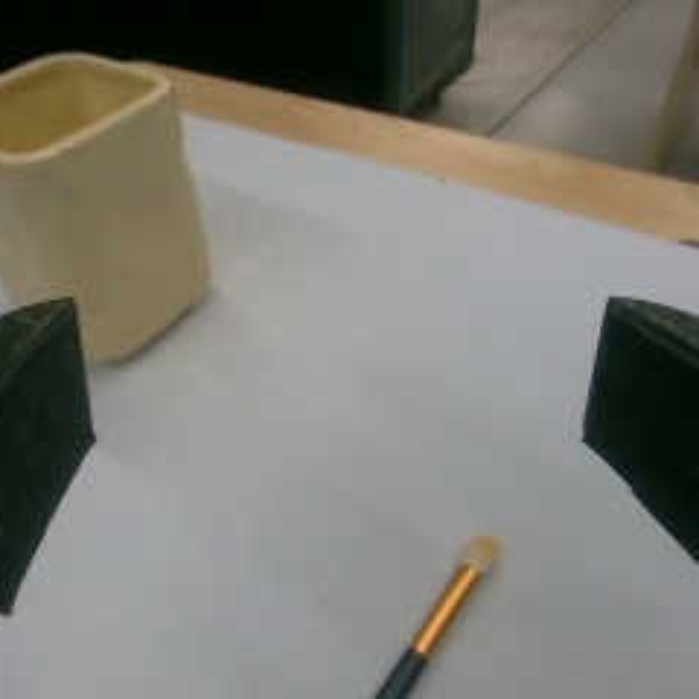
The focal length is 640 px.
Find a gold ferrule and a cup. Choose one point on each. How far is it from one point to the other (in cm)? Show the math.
Gold ferrule: at (455, 592), depth: about 20.6 cm
Cup: at (59, 240), depth: about 24.4 cm
Offset across the image: about 18.8 cm
Depth offset = 24.4 - 20.6 = 3.8 cm
Distance = sqrt(offset across the image^2 + depth offset^2) = sqrt(18.8^2 + 3.8^2) = 19.2 cm
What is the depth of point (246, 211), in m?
0.390
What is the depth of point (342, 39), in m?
1.424
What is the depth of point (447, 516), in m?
0.233
